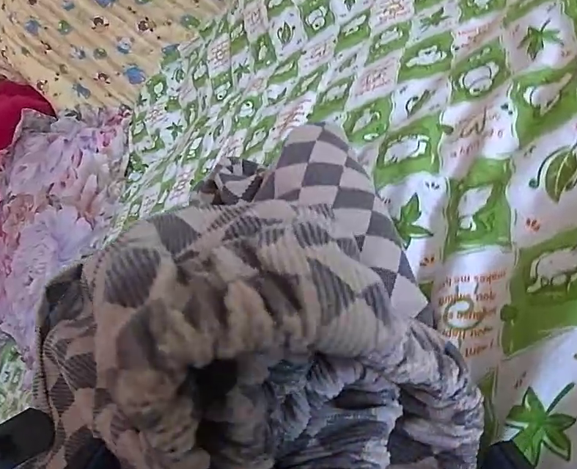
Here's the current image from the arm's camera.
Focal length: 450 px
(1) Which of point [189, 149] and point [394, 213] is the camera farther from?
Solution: point [189, 149]
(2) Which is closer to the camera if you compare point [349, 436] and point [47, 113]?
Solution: point [349, 436]
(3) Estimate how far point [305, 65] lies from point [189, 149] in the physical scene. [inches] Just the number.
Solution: 6.3
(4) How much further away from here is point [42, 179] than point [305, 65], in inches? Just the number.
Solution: 10.0
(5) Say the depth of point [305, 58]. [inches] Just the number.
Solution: 15.9
